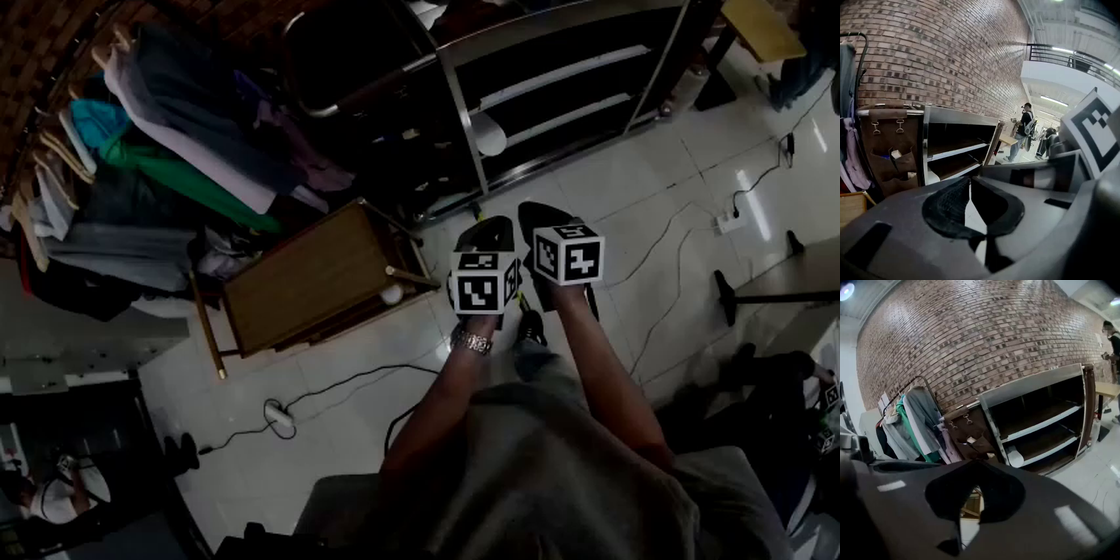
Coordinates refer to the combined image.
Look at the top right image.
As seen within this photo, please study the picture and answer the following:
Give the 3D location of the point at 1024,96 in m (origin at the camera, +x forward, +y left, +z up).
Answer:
(3.085, -1.909, 1.799)

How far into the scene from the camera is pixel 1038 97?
143.29 inches

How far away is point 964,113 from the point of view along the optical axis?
0.48 meters

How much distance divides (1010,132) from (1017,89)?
5.476ft

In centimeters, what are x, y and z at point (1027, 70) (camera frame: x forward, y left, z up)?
(190.2, -150.9, 206.8)

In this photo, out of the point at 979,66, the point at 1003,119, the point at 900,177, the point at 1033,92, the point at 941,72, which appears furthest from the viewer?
the point at 1033,92

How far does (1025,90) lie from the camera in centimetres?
292.9

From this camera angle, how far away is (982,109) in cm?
137.7

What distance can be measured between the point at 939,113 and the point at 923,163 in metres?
0.29

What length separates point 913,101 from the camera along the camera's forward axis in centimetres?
57.5

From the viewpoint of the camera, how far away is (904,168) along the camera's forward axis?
307mm

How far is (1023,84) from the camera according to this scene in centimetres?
252.9

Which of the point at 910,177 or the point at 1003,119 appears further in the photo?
the point at 1003,119

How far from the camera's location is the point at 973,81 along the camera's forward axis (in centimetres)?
98.9

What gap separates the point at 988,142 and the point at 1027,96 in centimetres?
391.6

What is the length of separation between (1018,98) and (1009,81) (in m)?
1.05

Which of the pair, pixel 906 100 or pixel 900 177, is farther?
pixel 906 100
